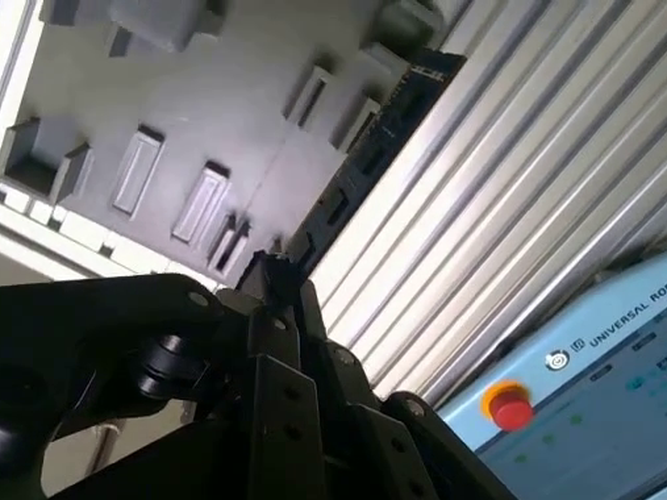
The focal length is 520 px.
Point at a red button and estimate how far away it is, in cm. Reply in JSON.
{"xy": [511, 411], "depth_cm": 38.1}
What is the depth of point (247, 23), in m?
0.300
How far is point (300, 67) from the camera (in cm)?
31.2
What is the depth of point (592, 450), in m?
0.429
